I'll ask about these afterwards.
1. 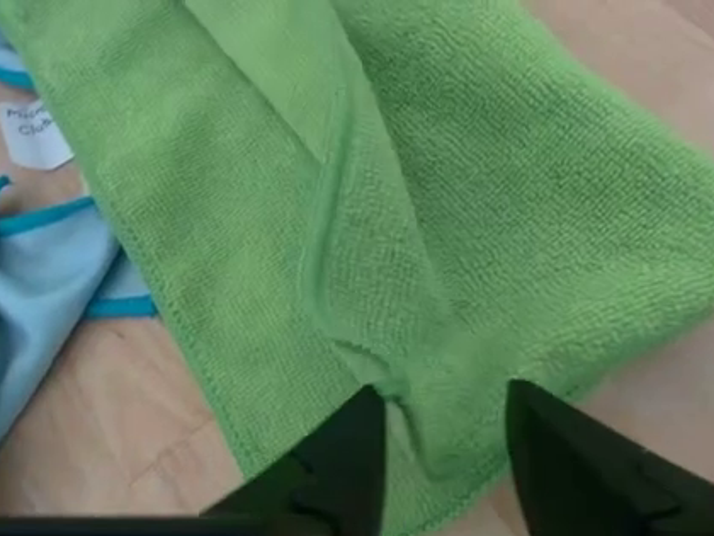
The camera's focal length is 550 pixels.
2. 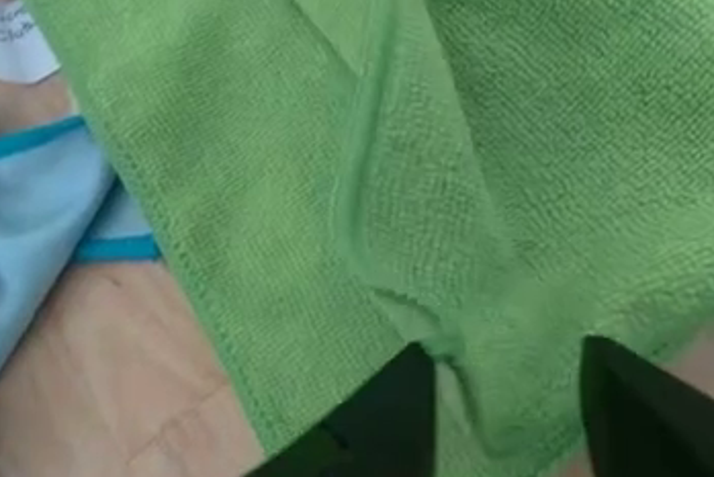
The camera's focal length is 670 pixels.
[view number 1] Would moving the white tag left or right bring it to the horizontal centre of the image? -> right
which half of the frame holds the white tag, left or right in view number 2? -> left
